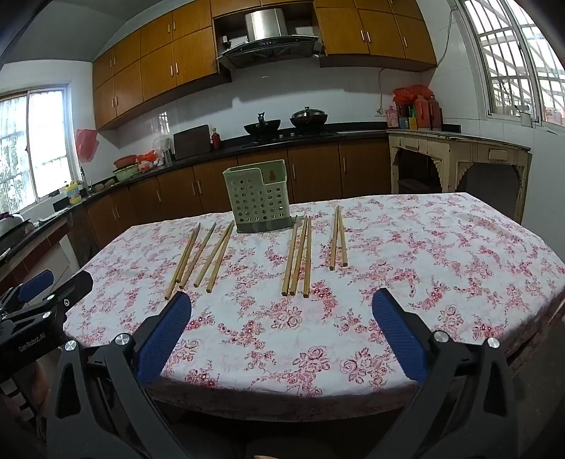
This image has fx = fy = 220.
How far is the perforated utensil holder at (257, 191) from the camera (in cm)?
48.2
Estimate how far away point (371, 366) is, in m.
0.172
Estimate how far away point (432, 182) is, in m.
1.233
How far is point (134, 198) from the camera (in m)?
1.741
